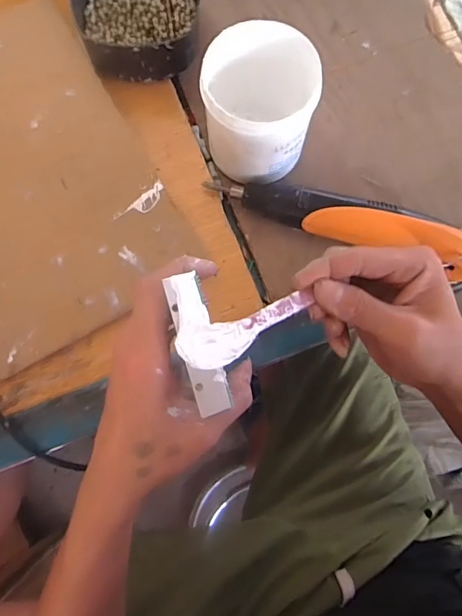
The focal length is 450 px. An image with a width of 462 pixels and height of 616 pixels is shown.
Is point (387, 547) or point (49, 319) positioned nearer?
point (49, 319)

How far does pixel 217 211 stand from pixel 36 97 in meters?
0.209

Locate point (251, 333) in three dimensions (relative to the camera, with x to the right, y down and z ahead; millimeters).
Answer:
(12, 15, 257)

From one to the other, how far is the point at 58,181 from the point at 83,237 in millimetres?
62

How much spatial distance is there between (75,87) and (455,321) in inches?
15.80

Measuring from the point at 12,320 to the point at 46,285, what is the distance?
0.043 metres

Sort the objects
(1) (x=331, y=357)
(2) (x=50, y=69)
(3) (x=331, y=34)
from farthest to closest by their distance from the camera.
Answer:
(1) (x=331, y=357)
(3) (x=331, y=34)
(2) (x=50, y=69)

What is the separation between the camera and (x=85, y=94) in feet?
1.437

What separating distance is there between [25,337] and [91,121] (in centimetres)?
21.6

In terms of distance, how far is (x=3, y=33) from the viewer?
45.5 centimetres

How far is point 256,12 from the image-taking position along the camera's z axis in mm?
489

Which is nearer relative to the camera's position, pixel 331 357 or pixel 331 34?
pixel 331 34

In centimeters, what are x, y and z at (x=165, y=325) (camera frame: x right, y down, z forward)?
(-3.7, 1.0, 25.3)

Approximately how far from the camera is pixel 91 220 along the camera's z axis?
0.415m

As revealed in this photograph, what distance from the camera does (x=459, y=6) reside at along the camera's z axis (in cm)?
102.7

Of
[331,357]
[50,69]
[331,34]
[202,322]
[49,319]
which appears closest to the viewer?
[202,322]

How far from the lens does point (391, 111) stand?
1.544 feet

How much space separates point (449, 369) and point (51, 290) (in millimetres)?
328

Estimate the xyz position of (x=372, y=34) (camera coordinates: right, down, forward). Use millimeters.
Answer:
(152, -295, 483)

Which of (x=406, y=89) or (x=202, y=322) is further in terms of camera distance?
(x=406, y=89)

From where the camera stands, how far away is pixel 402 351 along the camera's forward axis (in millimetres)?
272

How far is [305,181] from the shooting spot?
0.455m

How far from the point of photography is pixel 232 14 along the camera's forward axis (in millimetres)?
486
